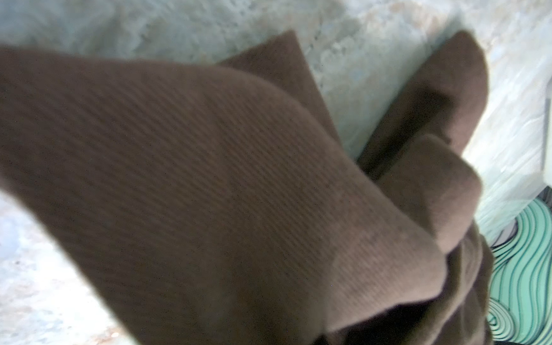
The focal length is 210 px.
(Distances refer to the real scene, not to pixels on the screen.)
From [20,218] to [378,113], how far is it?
0.488ft

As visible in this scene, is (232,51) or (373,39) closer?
(232,51)

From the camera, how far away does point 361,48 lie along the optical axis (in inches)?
3.61

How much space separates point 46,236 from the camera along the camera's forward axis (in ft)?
0.22

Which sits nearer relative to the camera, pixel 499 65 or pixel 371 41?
pixel 371 41

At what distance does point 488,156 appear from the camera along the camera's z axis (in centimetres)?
22.1

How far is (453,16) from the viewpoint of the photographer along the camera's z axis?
0.11 metres

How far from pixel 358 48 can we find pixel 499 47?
0.11m

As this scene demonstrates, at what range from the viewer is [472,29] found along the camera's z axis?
0.12m

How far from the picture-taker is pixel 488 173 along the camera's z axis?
0.811 feet

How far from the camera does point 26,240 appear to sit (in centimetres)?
6.5

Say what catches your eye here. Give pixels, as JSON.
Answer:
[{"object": "brown cloth", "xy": [210, 179]}]

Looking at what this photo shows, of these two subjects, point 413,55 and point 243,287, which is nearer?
point 243,287

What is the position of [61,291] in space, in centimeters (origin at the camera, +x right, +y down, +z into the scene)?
(-8.6, 4.4, 7.9)

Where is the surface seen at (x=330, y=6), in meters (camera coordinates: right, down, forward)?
(0.019, -0.054, 0.077)

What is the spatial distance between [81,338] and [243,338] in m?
0.09

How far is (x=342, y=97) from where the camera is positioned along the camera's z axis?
9.9 centimetres
